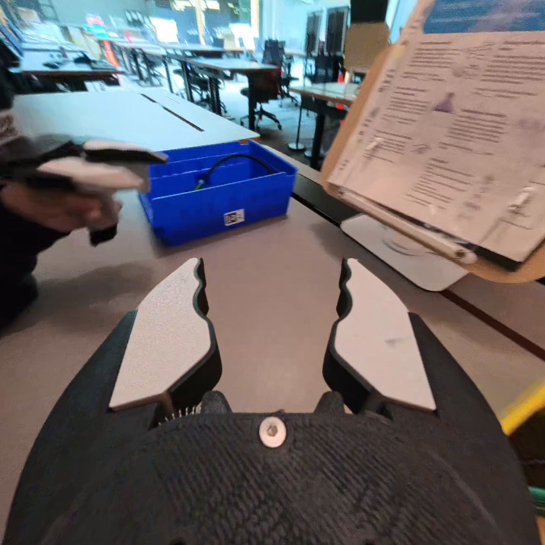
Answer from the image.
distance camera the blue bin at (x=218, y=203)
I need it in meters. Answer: 0.414
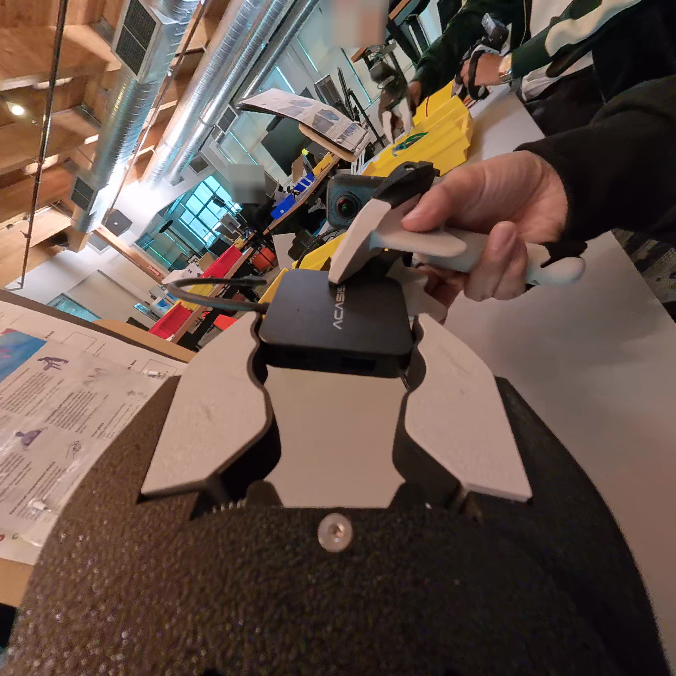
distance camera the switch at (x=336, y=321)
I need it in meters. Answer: 0.118
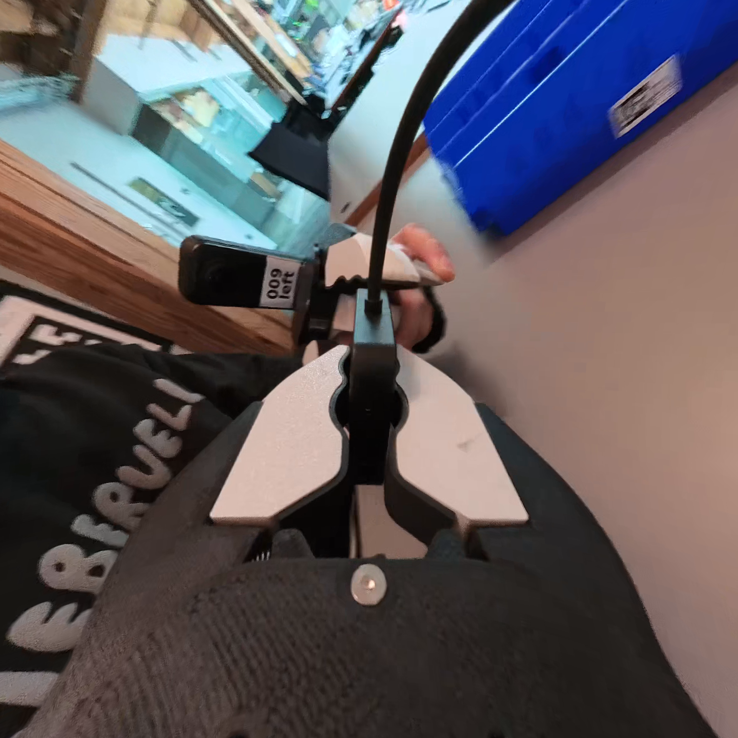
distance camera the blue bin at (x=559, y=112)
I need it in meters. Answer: 0.248
